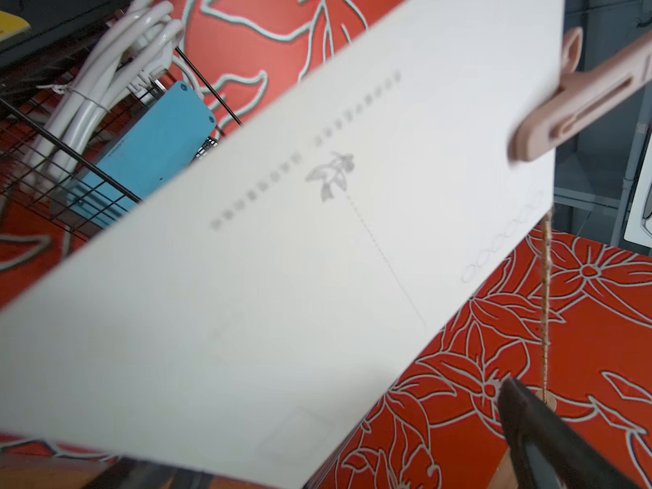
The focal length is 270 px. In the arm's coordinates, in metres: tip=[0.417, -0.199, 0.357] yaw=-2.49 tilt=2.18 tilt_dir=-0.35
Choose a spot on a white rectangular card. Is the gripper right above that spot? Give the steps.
White rectangular card: pixel (281, 280)
Going straight down, the gripper lands at: (366, 391)
Error right in the image ~ -0.032 m
Error up in the image ~ -0.045 m (measured in the arm's xy plane; from this camera angle, the point appears above the landing spot)
Image right, in the arm's axes = (cos(yaw), sin(yaw)) = (cos(-2.49), sin(-2.49)) = (-0.795, -0.606)
Image up, in the arm's axes = (-sin(yaw), cos(yaw)) = (0.606, -0.795)
Move = error right * image right + error up * image up = -0.032 * (-0.795, -0.606) + (-0.045) * (0.606, -0.795) = (-0.002, 0.055) m
Target = tip + move = (0.417, -0.199) + (-0.002, 0.055) = (0.415, -0.144) m
Length of the move = sqrt((-0.002)**2 + 0.055**2) = 0.055 m
Lined up (within 0.02 m)? 0.055 >= 0.02, so no
